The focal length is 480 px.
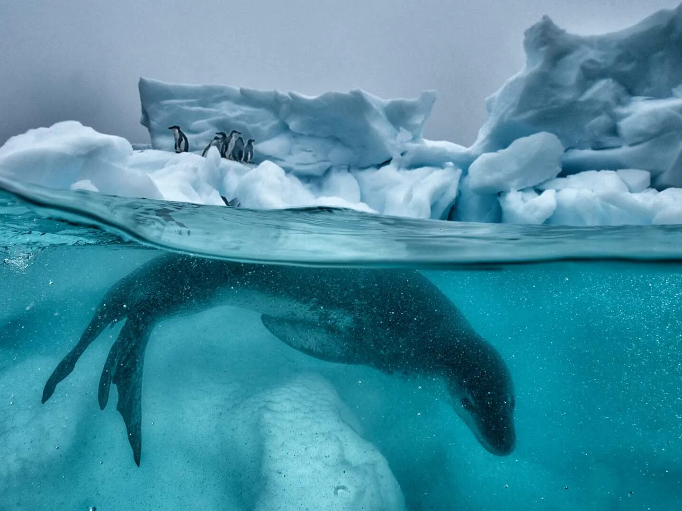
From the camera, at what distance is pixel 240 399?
3729mm

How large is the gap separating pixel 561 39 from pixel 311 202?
435 centimetres

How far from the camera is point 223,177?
732cm

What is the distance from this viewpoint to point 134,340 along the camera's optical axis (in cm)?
410

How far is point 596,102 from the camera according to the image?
735 cm

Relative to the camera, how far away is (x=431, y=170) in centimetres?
804

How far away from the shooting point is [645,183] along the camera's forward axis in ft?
23.3

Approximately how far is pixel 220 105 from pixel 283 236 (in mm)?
5479

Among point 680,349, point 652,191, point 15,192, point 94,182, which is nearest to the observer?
point 15,192

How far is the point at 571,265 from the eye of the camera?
4570 millimetres

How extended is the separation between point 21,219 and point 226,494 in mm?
2975

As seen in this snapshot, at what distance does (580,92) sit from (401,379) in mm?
5772

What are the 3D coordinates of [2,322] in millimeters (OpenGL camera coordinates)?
(-3469, -692, -4640)

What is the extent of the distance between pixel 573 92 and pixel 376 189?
3.12 meters

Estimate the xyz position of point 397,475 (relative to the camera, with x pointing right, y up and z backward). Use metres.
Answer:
(0.42, -1.69, -3.76)

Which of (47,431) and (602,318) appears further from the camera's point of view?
(602,318)

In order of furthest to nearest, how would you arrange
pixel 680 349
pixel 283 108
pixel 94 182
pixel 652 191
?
pixel 283 108 > pixel 652 191 > pixel 94 182 > pixel 680 349

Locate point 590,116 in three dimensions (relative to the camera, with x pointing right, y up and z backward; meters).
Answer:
(3.63, 2.04, -7.44)

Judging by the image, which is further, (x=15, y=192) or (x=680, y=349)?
(x=680, y=349)

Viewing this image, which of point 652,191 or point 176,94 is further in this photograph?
point 176,94

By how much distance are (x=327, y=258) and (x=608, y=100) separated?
5.47 meters

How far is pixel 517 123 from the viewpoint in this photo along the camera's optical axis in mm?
7668

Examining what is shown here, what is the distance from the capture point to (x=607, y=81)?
742 cm
